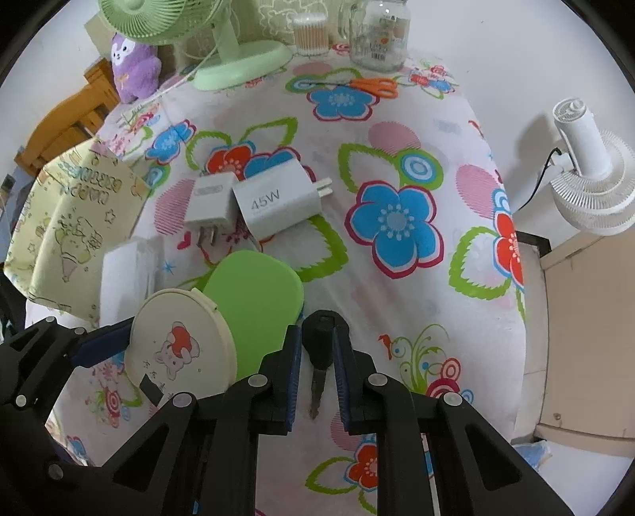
Q1. From the camera, how far is the black-headed key @ (x=319, y=341)?
A1. 149 mm

Q2. What's the distance to the spot at (x=170, y=262) from the camera position?
A2. 187 mm

Q3. In this photo, does the spot at (x=436, y=166) lie less than 92 mm from the point the shot was taken from?
A3. no

